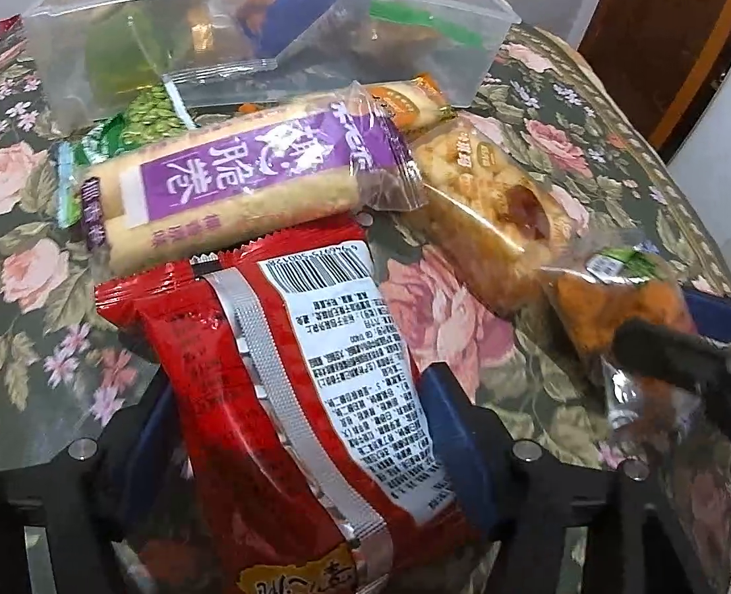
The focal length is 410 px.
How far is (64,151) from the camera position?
5.39 inches

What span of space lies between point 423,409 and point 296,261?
5.4 centimetres

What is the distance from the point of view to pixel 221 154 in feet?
0.39

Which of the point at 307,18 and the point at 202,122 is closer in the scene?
the point at 307,18

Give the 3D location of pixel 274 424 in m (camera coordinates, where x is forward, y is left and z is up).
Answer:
(0.089, 0.020, -0.030)

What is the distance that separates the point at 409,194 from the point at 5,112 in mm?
235

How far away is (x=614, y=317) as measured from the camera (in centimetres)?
12.4

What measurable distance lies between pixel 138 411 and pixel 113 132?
0.407 feet

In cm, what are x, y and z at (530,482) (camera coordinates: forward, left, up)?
(6.9, -3.3, -3.6)

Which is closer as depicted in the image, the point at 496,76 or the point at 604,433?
the point at 604,433

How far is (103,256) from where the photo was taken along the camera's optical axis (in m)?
0.11

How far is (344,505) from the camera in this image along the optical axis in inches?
3.22

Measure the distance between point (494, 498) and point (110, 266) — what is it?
0.13 m

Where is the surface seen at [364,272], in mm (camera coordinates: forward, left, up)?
(118, 0, 7)

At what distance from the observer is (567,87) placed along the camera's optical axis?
29.3 cm

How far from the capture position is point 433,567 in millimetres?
106

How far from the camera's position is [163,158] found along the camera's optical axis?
117 millimetres

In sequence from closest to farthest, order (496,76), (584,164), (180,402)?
(180,402), (584,164), (496,76)

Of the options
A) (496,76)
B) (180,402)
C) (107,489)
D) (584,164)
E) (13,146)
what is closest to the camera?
(107,489)

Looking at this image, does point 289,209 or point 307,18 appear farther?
point 307,18

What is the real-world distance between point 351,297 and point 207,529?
0.08m

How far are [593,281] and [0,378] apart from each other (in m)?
0.21

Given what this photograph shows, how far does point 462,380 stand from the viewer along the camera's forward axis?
139 mm
